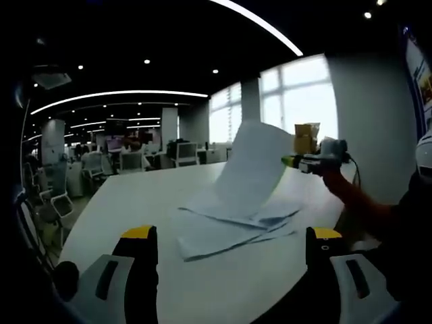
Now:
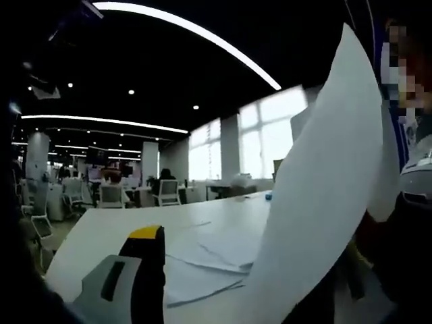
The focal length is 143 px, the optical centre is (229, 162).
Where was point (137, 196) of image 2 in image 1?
[157, 160]
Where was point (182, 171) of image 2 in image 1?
[203, 133]
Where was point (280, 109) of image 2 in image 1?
[302, 75]
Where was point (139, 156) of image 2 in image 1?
[158, 123]
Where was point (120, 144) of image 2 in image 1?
[138, 113]
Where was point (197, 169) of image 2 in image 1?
[217, 132]
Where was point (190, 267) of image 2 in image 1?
[210, 221]
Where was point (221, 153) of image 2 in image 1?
[241, 116]
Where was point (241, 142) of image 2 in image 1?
[262, 106]
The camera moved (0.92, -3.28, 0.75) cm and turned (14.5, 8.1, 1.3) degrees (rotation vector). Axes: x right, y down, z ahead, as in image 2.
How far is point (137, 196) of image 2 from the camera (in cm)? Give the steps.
Match in image 1: (157, 160)
Lens distortion: too large to triangulate
Depth ≈ 273.0 cm
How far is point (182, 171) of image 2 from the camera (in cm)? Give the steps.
Match in image 1: (203, 133)
Lens distortion: small
With the camera's turn undone = (203, 133) rotated by (-14.5, -8.1, -1.3) degrees = (182, 170)
Parallax in y = 170 − 171 = -1 px, too small to triangulate
Depth ≈ 538.4 cm
